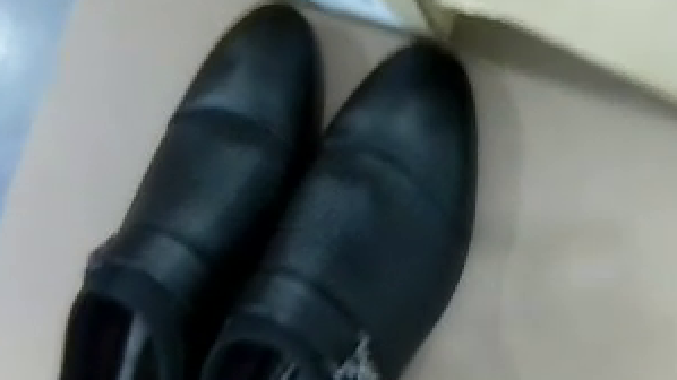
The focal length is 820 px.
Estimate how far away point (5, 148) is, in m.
1.612
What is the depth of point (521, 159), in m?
0.415
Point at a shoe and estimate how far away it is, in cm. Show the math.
Position in the image: (352, 288)
Opposite edges: (264, 260), (422, 342)
Apparent size = √((422 − 264)² + (342 − 260)²) = 178 px
Actual size ≈ 8.6 cm
Depth = focal length × actual size / apparent size = 820 × 8.6 / 178 = 39.6 cm
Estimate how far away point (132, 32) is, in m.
0.483
